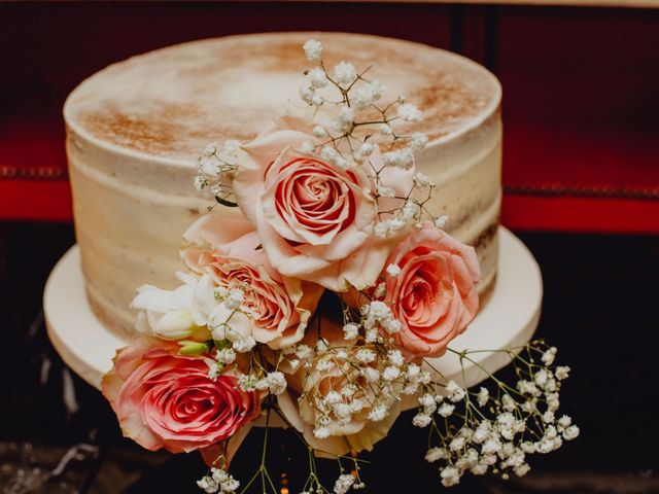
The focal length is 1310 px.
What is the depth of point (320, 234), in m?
0.623
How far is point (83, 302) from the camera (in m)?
0.825
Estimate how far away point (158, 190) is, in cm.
71.6
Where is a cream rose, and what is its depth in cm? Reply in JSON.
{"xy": [310, 212], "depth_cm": 62.4}
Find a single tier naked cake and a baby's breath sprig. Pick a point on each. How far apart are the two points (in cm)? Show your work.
Single tier naked cake: pixel (240, 101), depth: about 78.9 cm
Baby's breath sprig: pixel (368, 137), depth: about 64.0 cm
Offset in the image plane: about 8.0 cm
Depth offset = 78.9 - 64.0 = 14.9 cm
Straight-line distance = sqrt(offset in the image plane^2 + depth offset^2) = sqrt(8.0^2 + 14.9^2) = 16.9 cm
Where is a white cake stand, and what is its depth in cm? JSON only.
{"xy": [480, 333], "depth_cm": 77.2}
